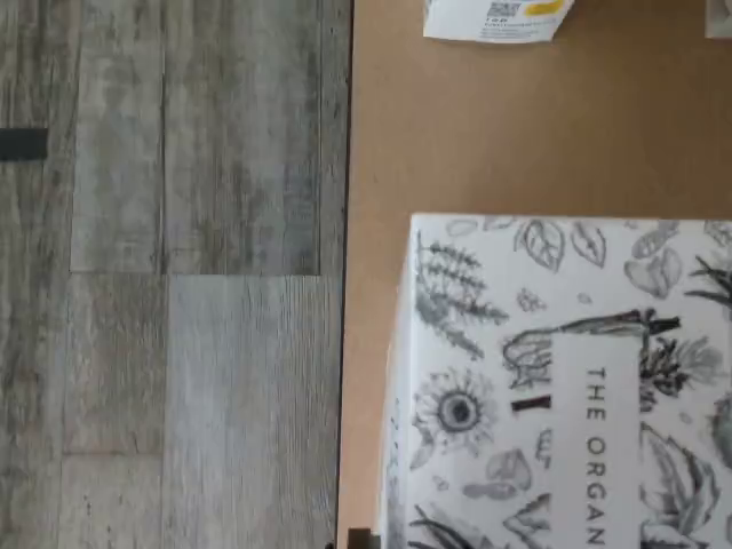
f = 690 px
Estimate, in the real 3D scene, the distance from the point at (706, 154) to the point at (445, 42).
0.127 meters
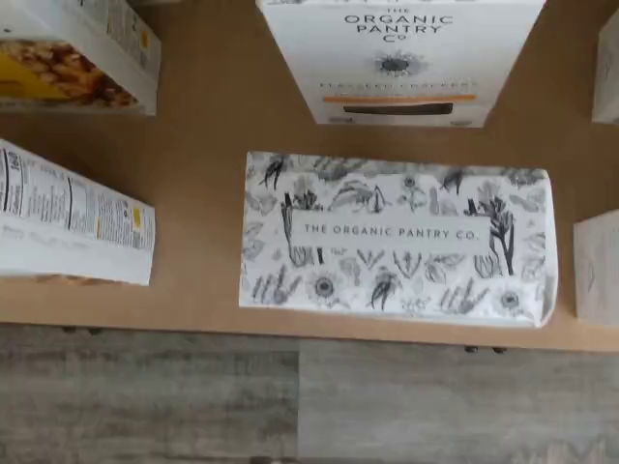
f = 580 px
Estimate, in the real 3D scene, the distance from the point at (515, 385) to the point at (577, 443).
0.061 meters
